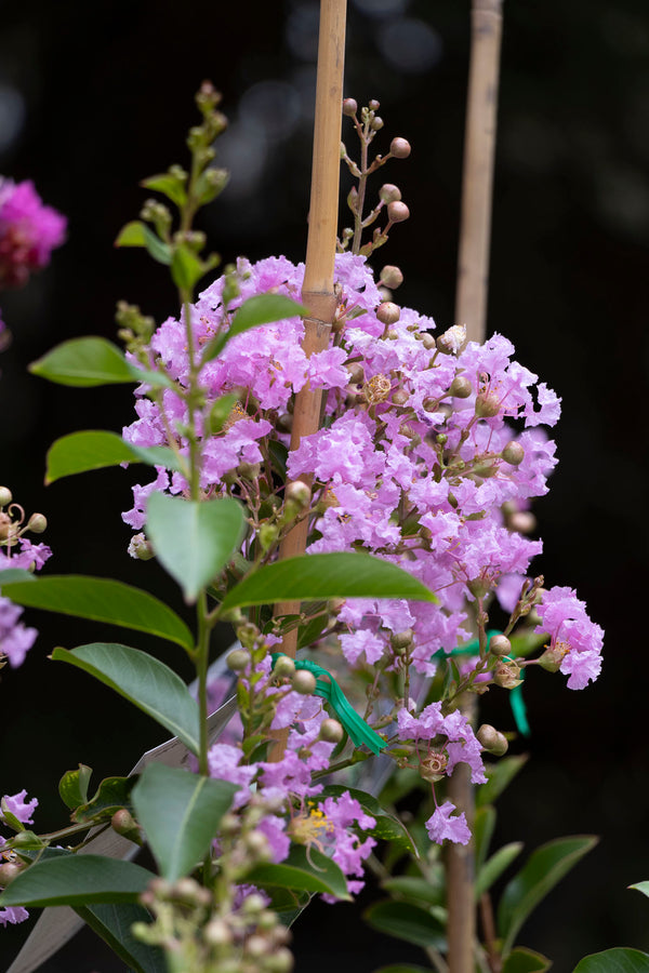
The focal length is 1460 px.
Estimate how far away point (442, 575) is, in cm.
51.3
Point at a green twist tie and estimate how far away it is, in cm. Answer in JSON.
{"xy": [340, 706], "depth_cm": 48.9}
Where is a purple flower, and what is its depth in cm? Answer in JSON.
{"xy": [571, 635], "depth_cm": 51.7}
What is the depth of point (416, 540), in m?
0.512
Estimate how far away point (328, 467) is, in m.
0.476
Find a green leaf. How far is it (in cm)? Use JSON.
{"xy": [327, 580], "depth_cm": 41.9}
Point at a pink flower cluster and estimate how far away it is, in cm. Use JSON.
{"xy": [296, 788], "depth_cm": 45.2}
